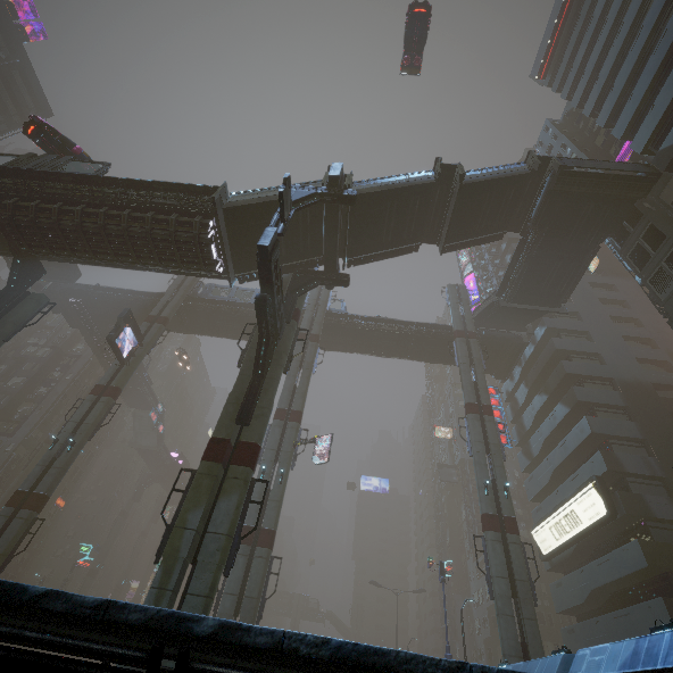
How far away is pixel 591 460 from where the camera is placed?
90.4 feet

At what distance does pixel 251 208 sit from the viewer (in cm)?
1984

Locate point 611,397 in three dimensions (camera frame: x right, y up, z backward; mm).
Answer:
(22751, -5039, -30437)

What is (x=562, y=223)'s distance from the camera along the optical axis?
26.3 m

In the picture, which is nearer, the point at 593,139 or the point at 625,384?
the point at 625,384

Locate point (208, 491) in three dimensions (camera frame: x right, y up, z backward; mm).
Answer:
(-4896, -5920, -13755)

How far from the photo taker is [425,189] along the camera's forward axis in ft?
75.1

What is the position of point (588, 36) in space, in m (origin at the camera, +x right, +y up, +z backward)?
(21.50, 25.62, -31.72)

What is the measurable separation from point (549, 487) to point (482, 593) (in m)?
27.7

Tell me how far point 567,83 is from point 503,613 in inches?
1696

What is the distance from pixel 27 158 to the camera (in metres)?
21.9

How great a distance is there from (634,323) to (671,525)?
72.6ft

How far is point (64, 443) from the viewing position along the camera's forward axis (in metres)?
26.2

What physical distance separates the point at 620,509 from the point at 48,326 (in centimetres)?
8005

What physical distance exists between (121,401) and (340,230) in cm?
6235

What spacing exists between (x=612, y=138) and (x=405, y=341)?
82.8 ft

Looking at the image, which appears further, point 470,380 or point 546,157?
point 470,380

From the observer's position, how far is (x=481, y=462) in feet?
87.8

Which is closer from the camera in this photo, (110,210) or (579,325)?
(110,210)

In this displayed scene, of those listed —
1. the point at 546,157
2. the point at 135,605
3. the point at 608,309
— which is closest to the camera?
the point at 135,605

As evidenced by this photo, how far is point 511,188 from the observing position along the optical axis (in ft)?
81.2

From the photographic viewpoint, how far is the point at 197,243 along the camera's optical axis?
1901 centimetres

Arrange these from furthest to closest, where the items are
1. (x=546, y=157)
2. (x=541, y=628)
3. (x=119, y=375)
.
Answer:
(x=541, y=628) > (x=119, y=375) > (x=546, y=157)
